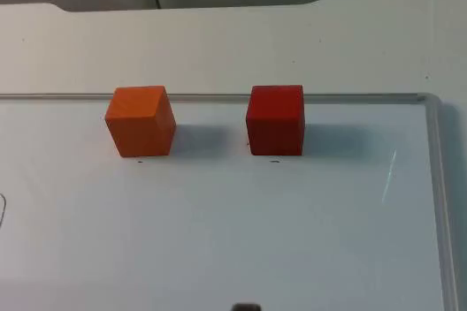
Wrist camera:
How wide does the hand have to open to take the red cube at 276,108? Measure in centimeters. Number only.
5.3
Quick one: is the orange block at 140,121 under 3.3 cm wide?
No
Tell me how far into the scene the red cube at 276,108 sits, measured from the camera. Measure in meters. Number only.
0.498
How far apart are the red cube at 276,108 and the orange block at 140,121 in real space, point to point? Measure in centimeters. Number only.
12.9
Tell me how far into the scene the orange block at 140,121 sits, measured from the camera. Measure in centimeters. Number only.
50.8
